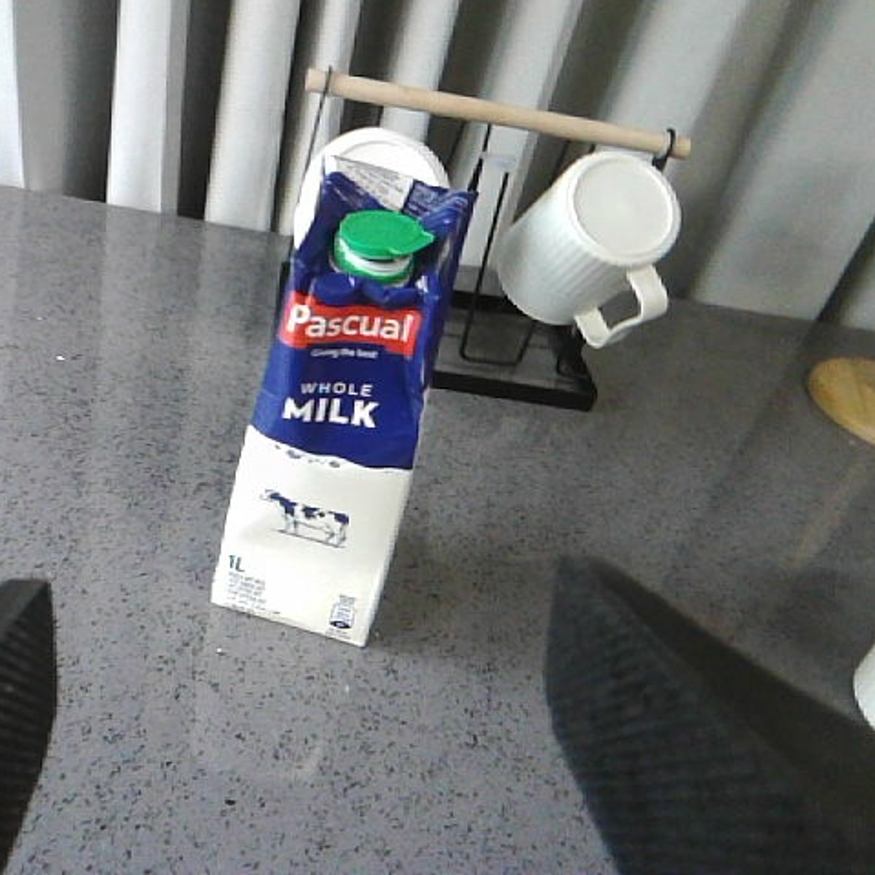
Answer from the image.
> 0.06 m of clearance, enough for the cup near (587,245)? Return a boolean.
false
